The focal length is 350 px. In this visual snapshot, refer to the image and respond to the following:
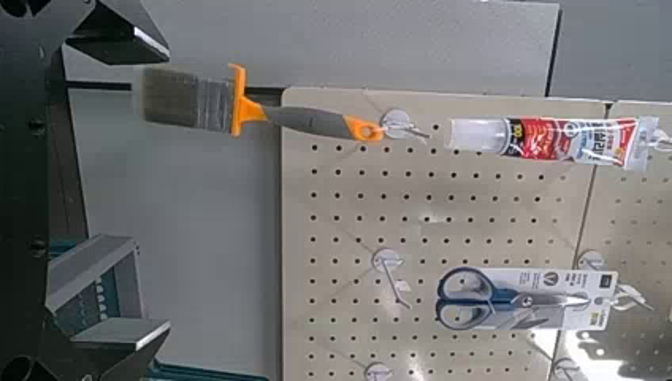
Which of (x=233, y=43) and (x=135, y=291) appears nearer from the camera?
(x=135, y=291)

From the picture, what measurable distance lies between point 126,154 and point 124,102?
6.4cm

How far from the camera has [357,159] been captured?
0.418m

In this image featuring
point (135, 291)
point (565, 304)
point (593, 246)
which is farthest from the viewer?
point (593, 246)

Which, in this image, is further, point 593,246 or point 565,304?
point 593,246

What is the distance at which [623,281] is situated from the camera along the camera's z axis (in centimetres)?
48.1

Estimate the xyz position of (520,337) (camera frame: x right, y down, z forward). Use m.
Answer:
(0.264, 0.207, 0.494)

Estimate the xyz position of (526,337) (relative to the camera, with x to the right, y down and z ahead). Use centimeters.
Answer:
(27.3, 20.7, 49.5)

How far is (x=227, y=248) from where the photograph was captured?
18.32 inches

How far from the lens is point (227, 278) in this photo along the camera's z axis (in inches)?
18.73

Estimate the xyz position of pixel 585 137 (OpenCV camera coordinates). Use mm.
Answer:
(222, -52, 307)

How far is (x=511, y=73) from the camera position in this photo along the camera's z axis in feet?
1.375

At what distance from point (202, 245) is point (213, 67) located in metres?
0.229

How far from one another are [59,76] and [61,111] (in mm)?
40

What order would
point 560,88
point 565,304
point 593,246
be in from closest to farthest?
point 565,304
point 560,88
point 593,246

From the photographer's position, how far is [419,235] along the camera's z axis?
1.463 feet

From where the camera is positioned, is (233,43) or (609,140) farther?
(233,43)

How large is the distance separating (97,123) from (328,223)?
0.308m

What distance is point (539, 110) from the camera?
41.2cm

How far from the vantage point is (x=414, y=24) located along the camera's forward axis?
39.9cm

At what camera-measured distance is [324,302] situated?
46.2 centimetres

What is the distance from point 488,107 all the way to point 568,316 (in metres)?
0.258

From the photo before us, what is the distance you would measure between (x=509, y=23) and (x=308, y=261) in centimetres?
38.0
